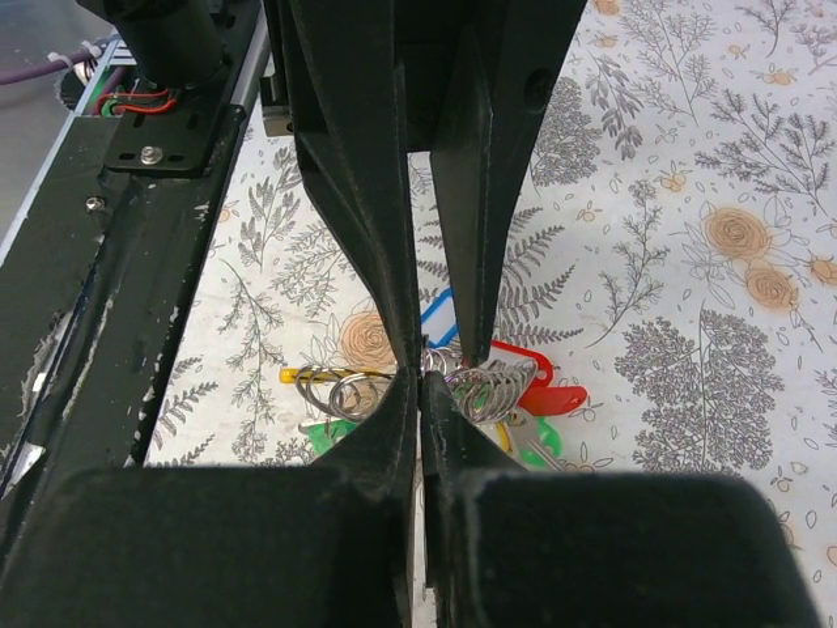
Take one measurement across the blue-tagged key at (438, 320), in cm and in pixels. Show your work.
True span ~ 2.9 cm
Endpoints: (435, 299), (442, 346)
Span in the image = sqrt((442 - 435)**2 + (346 - 299)**2) = 48 px
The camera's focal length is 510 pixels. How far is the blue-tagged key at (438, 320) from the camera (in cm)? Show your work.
Distance from the camera = focal length * true span / span in the image = 510 * 2.9 / 48 = 30.8 cm
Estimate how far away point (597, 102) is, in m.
0.372
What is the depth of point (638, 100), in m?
0.373
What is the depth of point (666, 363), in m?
0.284
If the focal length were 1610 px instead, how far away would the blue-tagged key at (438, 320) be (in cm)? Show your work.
Distance from the camera = focal length * true span / span in the image = 1610 * 2.9 / 48 = 97.3 cm
